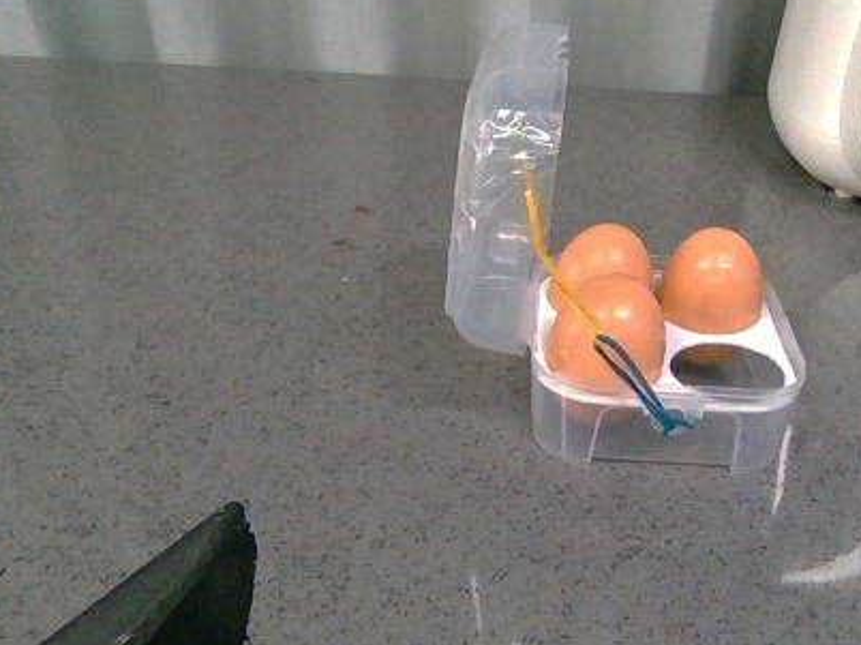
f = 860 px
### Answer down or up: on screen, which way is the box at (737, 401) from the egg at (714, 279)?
down

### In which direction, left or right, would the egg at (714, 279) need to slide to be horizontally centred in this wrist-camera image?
left

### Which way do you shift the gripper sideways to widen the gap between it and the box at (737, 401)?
left

